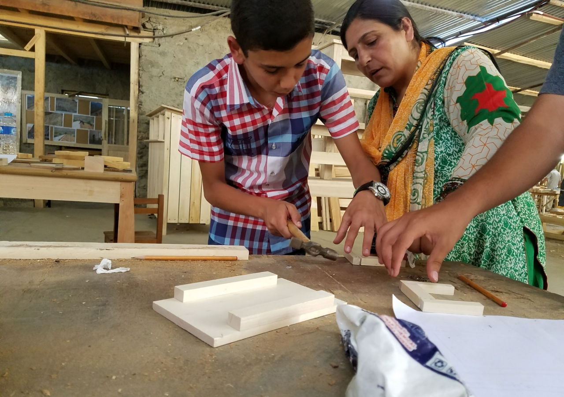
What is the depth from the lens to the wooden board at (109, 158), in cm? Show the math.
Edge pixels: (94, 155), (123, 158)
True span parallel to the image plane: about 20.8 cm
Apparent span = sqrt((123 - 94)^2 + (158 - 155)^2) = 29 px
Focal length: about 380 px
Depth = focal length * true span / apparent span = 380 * 20.8 / 29 = 272.6 cm
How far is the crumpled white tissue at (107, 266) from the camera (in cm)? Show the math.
Edge pixels: (94, 269), (129, 267)
True span parallel to the image plane: about 9.2 cm
Apparent span = sqrt((129 - 94)^2 + (269 - 267)^2) = 35 px
Depth = focal length * true span / apparent span = 380 * 9.2 / 35 = 99.9 cm
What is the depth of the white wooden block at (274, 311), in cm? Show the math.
Edge pixels: (227, 323), (334, 296)
True span parallel to the image plane: about 21.2 cm
Apparent span = sqrt((334 - 227)^2 + (323 - 296)^2) = 110 px
Depth = focal length * true span / apparent span = 380 * 21.2 / 110 = 73.2 cm
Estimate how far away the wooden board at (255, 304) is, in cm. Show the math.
Edge pixels: (178, 325), (334, 296)
True span parallel to the image plane: about 31.4 cm
Apparent span = sqrt((334 - 178)^2 + (325 - 296)^2) = 159 px
Depth = focal length * true span / apparent span = 380 * 31.4 / 159 = 75.0 cm
